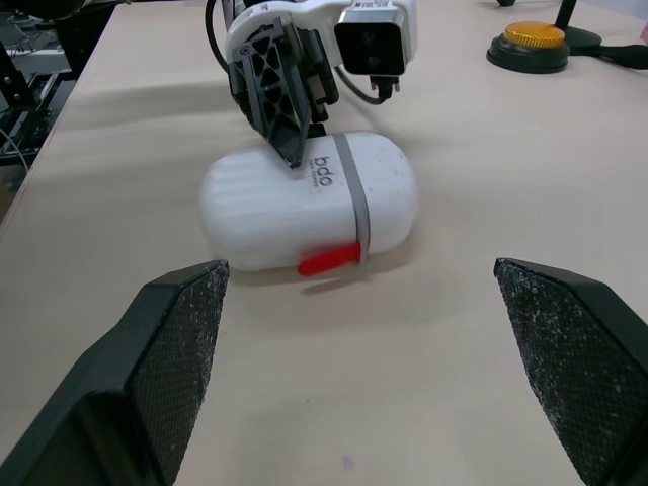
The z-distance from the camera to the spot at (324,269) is 0.197 m.
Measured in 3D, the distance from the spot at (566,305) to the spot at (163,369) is 0.073 m.
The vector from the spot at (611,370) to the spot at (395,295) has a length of 0.131 m.
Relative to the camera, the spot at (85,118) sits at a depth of 0.336 m.
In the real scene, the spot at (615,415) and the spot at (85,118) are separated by 0.396 m, point to point.
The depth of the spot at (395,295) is 0.193 m.
